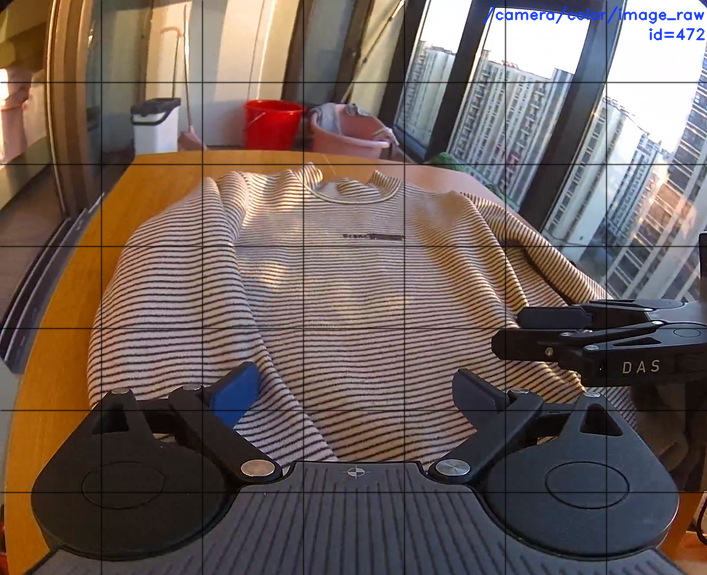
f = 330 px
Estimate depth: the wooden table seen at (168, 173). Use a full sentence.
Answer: In this image, the depth of the wooden table seen at (168, 173) is roughly 318 millimeters.
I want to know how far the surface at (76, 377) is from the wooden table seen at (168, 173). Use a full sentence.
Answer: The direct distance between the surface at (76, 377) and the wooden table seen at (168, 173) works out to 271 millimeters.
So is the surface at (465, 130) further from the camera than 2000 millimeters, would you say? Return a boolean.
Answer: False
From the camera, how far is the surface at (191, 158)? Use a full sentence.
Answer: Measured from the camera, the surface at (191, 158) is 353 millimeters away.
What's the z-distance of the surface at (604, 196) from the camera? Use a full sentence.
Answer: The distance from the camera to the surface at (604, 196) is 718 millimeters.
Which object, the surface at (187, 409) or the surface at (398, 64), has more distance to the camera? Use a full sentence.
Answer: Given the surface at (187, 409) and the surface at (398, 64), the farther one from the lens is the surface at (398, 64).
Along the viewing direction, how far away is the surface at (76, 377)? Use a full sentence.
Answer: From where the picture was taken, the surface at (76, 377) is about 127 millimeters away.
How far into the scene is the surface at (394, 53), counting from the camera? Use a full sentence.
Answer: From the viewpoint of this photo, the surface at (394, 53) is 1619 millimeters away.
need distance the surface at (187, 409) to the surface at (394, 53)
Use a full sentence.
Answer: The distance from the surface at (187, 409) to the surface at (394, 53) is 2173 millimeters.
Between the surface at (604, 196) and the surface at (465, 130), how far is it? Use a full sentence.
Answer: The surface at (465, 130) and the surface at (604, 196) are 737 millimeters apart.
